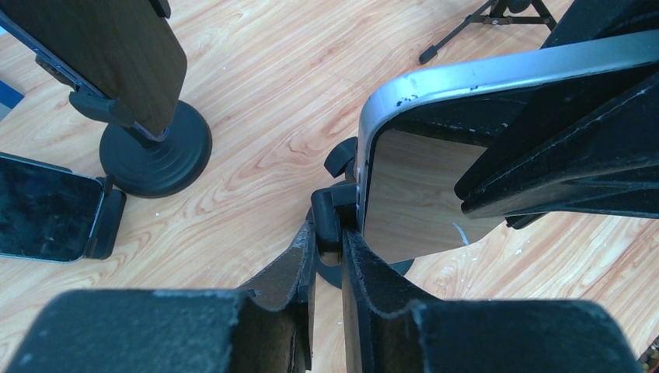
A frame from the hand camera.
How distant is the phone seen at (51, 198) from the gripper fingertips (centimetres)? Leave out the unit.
24.7
